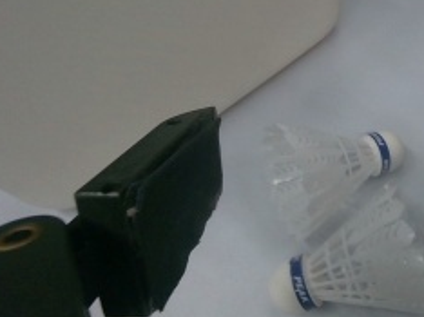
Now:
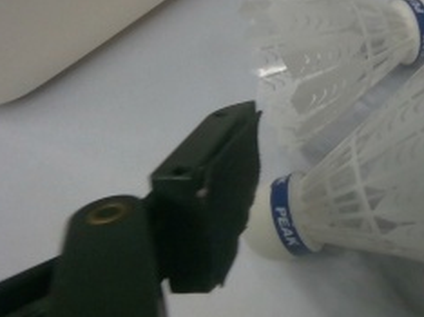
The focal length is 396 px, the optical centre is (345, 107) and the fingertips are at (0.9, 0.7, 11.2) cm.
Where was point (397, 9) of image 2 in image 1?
[367, 142]
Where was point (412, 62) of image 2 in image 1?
[378, 175]
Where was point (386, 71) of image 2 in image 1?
[361, 181]
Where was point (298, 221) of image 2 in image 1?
[308, 286]
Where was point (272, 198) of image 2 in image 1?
[291, 271]
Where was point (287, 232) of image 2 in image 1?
[301, 293]
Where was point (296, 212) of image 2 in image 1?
[307, 280]
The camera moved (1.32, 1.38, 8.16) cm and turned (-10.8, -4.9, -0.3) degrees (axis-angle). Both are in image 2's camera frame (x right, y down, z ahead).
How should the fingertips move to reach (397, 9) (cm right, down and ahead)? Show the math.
In image 1: (367, 142)
Lens distortion: small
With the camera's turn undone = (367, 142) rotated by (10.8, 4.9, 0.3) degrees = (401, 67)
Shift in y = 67 − 9 = 58 px
Pixels from centre = 67 − 107 = -40 px
Depth = (focal length × move down − pixels from centre × move ahead) / shift = (396 × 1.38 − (-40) × 8.16) / 58 = (546.48 − (-326.4)) / 58 = 872.88 / 58 = 15.0 cm
Right of the camera = (x − centre x) × depth / focal length = (397 − 345) × 15.0 / 396 = 2.0 cm
Down from the camera = (y − centre y) × depth / focal length = (9 − 107) × 15.0 / 396 = -3.7 cm
Offset = (right, down, depth) − fingertips = (2.0, -3.7, 15.0) − (0.9, 0.7, 11.2) = (1.1, -4.4, 3.8) cm
Is that point where the fingertips would close? no
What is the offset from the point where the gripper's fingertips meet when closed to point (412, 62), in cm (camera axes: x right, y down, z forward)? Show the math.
In image 1: (378, 175)
Lens distortion: small
With the camera's turn undone = (378, 175) rotated by (10.8, 4.9, 0.3) degrees = (412, 100)
Shift in y = 100 − 62 = 38 px
Pixels from centre = 100 − 107 = -7 px
Depth = (focal length × move down − pixels from centre × move ahead) / shift = (396 × 1.38 − (-7) × 8.16) / 38 = (546.48 − (-57.12)) / 38 = 603.6 / 38 = 15.9 cm
Right of the camera = (x − centre x) × depth / focal length = (412 − 345) × 15.9 / 396 = 2.7 cm
Down from the camera = (y − centre y) × depth / focal length = (62 − 107) × 15.9 / 396 = -1.8 cm
Offset = (right, down, depth) − fingertips = (2.7, -1.8, 15.9) − (0.9, 0.7, 11.2) = (1.8, -2.5, 4.7) cm
Is that point where the fingertips would close? no
